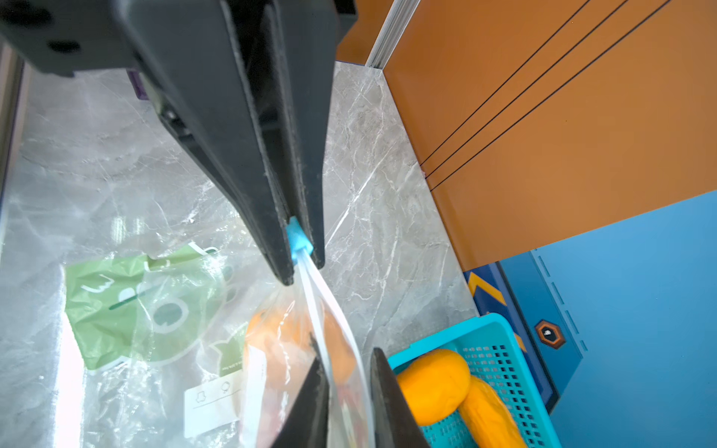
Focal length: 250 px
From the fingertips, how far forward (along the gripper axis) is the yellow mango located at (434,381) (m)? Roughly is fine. about 0.17 m
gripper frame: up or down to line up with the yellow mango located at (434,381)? down
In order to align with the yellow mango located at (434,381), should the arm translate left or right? right
